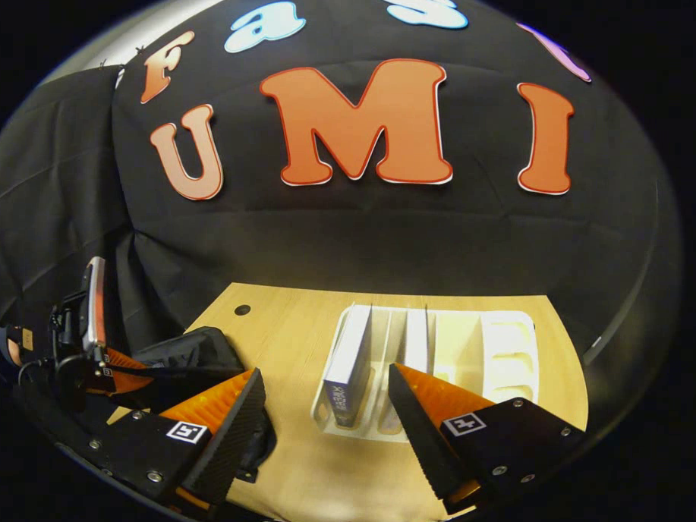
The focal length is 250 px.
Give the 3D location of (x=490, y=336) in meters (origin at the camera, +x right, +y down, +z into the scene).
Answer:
(0.234, 0.134, 0.327)

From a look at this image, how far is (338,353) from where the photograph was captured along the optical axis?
0.907 feet

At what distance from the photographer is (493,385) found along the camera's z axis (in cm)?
25.9

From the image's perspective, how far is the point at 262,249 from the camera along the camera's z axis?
668 millimetres

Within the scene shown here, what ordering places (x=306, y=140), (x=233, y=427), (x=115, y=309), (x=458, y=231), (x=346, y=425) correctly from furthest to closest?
(x=115, y=309), (x=458, y=231), (x=306, y=140), (x=346, y=425), (x=233, y=427)

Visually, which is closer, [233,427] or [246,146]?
[233,427]

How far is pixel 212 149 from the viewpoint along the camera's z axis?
1.545 ft

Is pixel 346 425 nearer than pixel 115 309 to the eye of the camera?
Yes

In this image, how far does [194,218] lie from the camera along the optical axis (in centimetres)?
63.6

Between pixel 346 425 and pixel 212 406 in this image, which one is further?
pixel 346 425

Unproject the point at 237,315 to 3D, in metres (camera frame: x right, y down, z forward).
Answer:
(-0.339, 0.193, 0.685)

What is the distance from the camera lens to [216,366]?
0.424 m

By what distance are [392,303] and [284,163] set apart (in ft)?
1.650

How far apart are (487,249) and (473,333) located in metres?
0.256

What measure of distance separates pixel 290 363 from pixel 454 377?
0.369 meters

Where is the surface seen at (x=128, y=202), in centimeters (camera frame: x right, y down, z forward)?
(-86.5, -27.6, 65.1)

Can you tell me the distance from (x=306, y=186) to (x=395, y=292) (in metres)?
0.403

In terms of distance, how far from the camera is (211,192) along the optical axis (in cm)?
56.1

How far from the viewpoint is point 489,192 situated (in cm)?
42.6

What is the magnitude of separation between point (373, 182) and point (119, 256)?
0.972 meters

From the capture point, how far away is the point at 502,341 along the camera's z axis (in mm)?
313

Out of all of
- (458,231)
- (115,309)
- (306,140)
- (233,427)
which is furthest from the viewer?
(115,309)

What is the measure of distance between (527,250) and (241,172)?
0.736 meters
